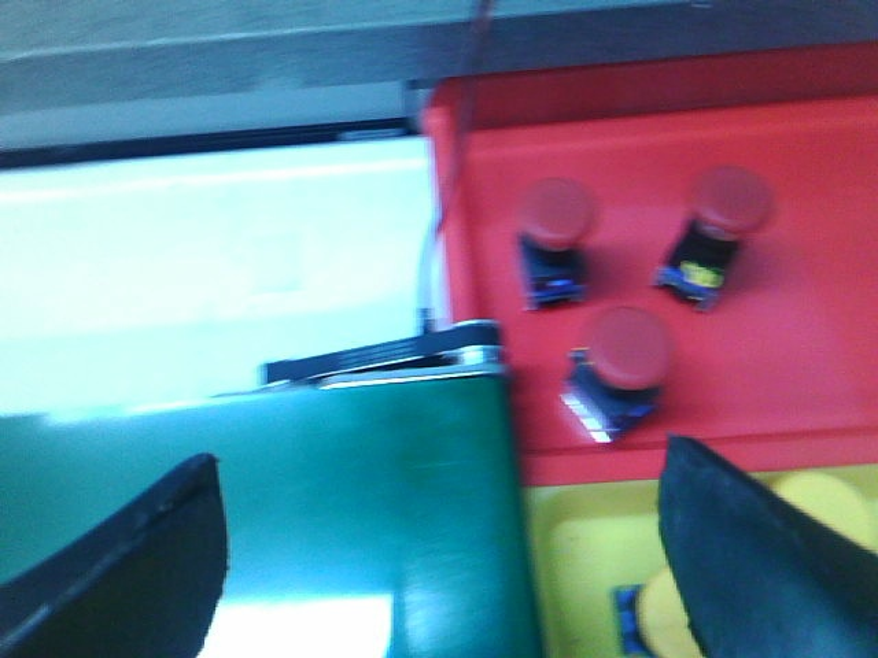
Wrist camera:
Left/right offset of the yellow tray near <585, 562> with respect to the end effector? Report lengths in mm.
right: 66
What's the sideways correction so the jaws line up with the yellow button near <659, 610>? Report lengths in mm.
right: 75
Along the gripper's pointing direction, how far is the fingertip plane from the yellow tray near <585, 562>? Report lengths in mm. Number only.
159
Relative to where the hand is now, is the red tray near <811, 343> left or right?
right
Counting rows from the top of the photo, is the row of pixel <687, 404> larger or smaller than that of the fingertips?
smaller
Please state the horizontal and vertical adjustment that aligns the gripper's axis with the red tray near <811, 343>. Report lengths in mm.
right: 193, down: 70
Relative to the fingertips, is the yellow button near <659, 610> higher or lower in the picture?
lower
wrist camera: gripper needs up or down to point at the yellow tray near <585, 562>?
down
